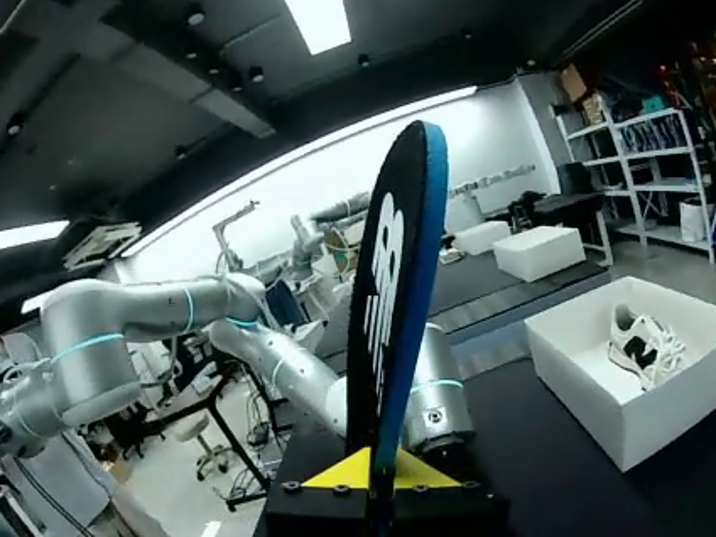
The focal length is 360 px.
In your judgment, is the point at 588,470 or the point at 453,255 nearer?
the point at 588,470

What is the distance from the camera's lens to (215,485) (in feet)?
6.970

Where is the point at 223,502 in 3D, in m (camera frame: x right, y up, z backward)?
(-0.944, -1.519, -1.877)

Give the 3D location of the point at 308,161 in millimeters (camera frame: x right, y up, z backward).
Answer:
(-690, 1483, -4704)

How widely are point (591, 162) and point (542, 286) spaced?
360.2 cm

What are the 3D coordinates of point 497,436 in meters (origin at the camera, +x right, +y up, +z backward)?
(0.263, -0.313, -0.579)

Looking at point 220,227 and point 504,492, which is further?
point 220,227

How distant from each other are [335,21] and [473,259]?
5.766 ft

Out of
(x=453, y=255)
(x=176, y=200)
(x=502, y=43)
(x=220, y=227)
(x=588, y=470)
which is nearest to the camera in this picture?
(x=588, y=470)

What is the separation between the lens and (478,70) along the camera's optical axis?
425.1cm

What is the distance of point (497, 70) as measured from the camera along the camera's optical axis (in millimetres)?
4223

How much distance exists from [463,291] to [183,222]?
470.5 centimetres

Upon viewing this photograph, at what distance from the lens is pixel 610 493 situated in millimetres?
327

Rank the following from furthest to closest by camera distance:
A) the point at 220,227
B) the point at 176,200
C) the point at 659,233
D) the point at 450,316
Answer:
1. the point at 176,200
2. the point at 659,233
3. the point at 220,227
4. the point at 450,316

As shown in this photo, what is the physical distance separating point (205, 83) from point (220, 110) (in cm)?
67.5

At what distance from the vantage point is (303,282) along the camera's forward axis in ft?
15.402

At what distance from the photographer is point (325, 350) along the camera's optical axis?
1598 millimetres

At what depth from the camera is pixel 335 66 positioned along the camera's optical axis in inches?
163.86

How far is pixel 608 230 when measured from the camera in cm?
375.2

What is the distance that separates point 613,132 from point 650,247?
4.364ft

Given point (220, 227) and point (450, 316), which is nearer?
point (450, 316)

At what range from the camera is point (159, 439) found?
3.515 meters

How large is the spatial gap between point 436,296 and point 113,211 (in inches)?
210.01
